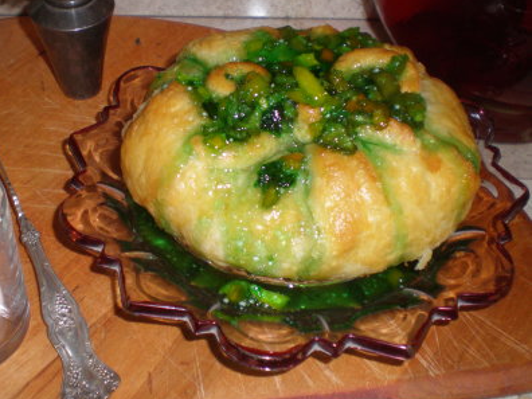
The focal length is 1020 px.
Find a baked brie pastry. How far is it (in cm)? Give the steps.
Position in the image: (301, 155)
Edge pixels: (124, 139), (478, 168)
Size in the image = √((478 − 124)² + (168 − 139)²) = 355 px
Real size ≈ 15.7 cm
Distance from the camera = focal length × real size ÷ size in the image = 1020 × 15.7 ÷ 355 = 45.1 cm
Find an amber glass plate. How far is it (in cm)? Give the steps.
Position in the image: (316, 325)
Edge pixels: (62, 229), (505, 293)
Size in the image = √((505 − 62)² + (293 − 229)²) = 448 px
Real size ≈ 20.0 cm
Distance from the camera = focal length × real size ÷ size in the image = 1020 × 20.0 ÷ 448 = 45.5 cm
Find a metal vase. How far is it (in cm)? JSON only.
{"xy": [75, 28], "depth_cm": 57.2}
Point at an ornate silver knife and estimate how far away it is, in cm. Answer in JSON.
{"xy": [58, 306], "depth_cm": 48.7}
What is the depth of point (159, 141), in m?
0.46
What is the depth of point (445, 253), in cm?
47.2
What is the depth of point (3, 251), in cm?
47.3
